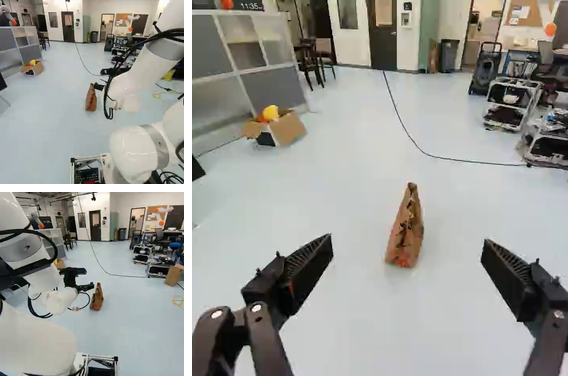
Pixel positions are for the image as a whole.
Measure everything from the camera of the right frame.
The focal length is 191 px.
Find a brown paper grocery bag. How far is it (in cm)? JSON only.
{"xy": [406, 232], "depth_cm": 97.3}
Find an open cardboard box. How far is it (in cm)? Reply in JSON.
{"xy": [288, 130], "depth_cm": 213.3}
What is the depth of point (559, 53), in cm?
328.3
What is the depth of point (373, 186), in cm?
164.8
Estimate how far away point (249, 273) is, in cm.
103.0
